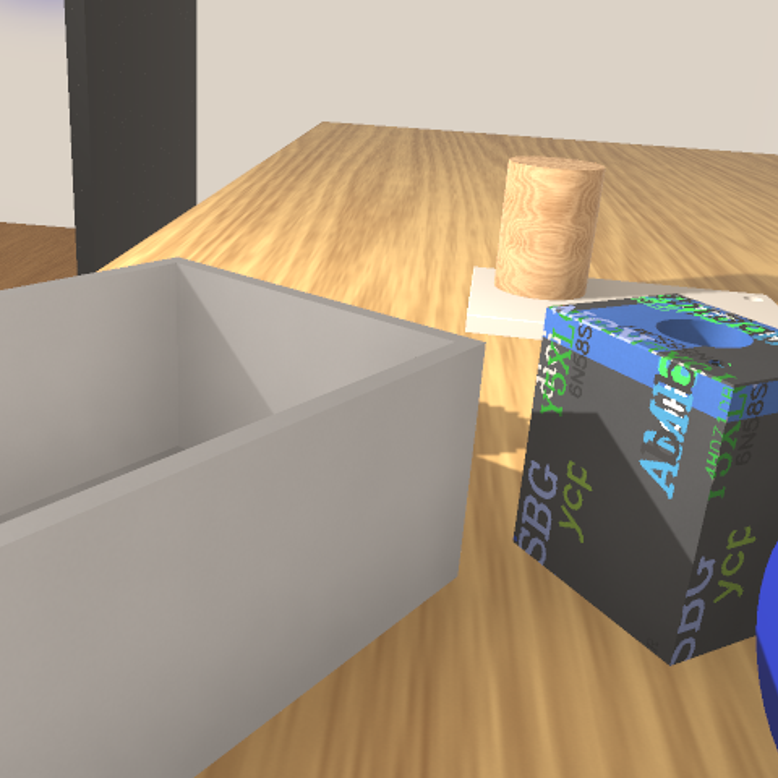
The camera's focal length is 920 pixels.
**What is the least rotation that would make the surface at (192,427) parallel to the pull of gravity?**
About 0 degrees.

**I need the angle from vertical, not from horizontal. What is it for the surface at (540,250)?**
About 0 degrees.

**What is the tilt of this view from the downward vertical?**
About 69 degrees.

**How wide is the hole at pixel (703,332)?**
About 2.3 cm.

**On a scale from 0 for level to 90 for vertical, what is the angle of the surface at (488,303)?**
About 0 degrees.

